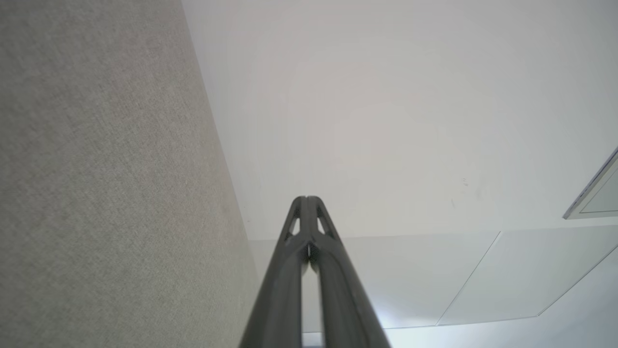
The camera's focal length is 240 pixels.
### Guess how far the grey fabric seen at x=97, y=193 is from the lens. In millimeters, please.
It's roughly 152mm from the lens.

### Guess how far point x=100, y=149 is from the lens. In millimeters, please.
It's roughly 156mm from the lens.

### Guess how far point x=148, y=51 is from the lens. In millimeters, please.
It's roughly 207mm from the lens.

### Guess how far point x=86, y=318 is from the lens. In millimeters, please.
It's roughly 141mm from the lens.

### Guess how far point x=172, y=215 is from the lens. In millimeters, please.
It's roughly 232mm from the lens.

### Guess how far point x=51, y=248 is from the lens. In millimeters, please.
It's roughly 123mm from the lens.

